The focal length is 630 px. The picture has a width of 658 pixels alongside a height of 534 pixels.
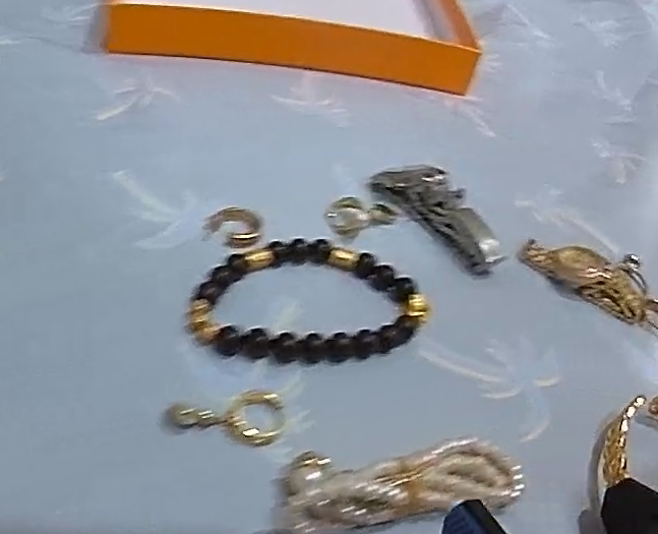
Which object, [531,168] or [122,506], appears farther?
[531,168]

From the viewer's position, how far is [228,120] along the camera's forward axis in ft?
0.89

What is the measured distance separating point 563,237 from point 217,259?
152 millimetres

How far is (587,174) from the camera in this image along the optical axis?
31.2 cm

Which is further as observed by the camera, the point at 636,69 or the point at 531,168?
the point at 636,69

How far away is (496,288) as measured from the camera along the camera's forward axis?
0.22 metres

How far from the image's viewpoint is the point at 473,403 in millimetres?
181

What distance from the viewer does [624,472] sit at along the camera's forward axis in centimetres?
16.6

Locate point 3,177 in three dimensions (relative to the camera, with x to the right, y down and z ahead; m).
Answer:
(-0.122, -0.037, 0.214)

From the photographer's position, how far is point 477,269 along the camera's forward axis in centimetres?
22.7

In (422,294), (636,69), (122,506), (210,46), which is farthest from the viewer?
(636,69)

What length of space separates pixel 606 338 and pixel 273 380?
0.13m

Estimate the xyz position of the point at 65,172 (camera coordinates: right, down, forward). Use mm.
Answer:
(-99, -38, 223)

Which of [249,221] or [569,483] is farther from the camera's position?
[249,221]

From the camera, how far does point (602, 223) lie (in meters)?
0.28

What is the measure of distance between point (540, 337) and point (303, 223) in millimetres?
93

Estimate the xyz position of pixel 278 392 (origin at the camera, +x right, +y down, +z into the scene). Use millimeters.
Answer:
(-13, 34, 168)

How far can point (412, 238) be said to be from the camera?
23.5 cm

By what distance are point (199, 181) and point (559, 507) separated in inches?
6.62

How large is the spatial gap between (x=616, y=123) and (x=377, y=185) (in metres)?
0.22

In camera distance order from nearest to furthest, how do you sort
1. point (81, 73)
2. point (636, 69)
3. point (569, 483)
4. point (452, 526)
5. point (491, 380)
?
point (452, 526) → point (569, 483) → point (491, 380) → point (81, 73) → point (636, 69)

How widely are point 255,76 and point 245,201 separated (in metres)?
0.11

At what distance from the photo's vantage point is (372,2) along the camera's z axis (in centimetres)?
42.8
